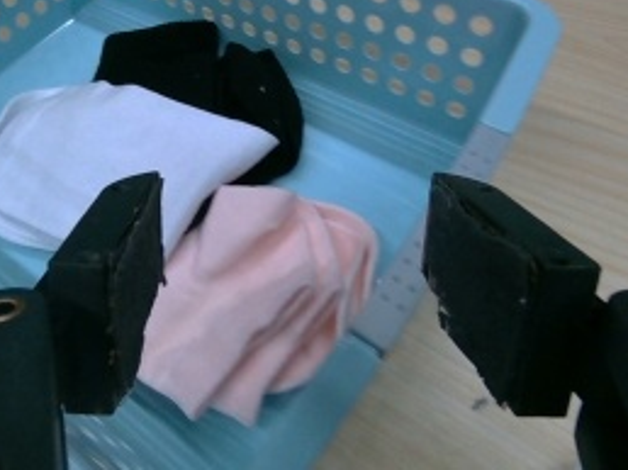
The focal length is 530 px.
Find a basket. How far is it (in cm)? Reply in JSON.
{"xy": [415, 47], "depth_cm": 23.3}
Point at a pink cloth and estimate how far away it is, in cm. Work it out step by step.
Pixel: (261, 300)
Endpoints: (178, 405), (321, 205)
Apparent size = √((321 − 178)² + (405 − 205)²) = 246 px
Real size ≈ 9.8 cm
Depth = focal length × real size ÷ apparent size = 530 × 9.8 ÷ 246 = 21.1 cm
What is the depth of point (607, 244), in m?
0.220
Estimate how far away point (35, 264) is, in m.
0.249
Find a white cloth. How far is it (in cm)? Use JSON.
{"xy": [81, 135], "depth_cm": 25.1}
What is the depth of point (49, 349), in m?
0.060
